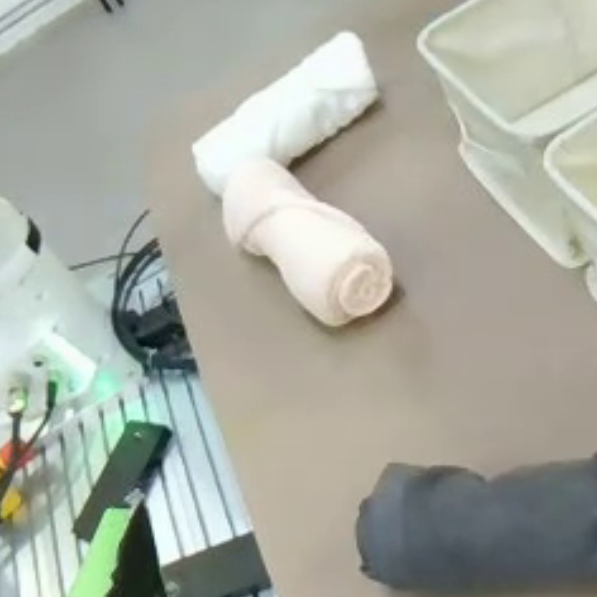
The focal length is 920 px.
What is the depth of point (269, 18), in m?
3.31
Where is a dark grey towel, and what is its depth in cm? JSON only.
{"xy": [557, 522], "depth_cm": 51.3}
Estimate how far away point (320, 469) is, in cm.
70.2
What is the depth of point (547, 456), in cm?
63.3
